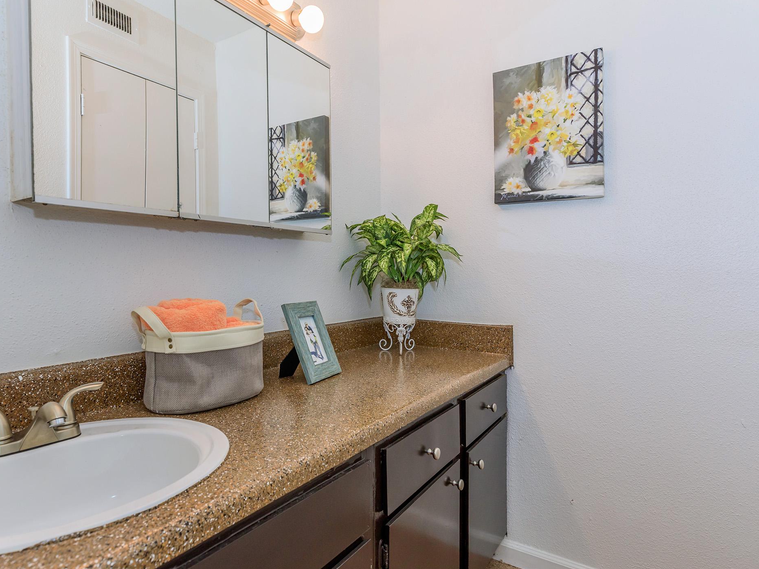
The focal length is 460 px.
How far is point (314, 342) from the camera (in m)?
1.293
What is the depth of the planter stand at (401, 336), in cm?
178.0
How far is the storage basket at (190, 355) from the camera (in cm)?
94.8
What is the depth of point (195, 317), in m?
0.998
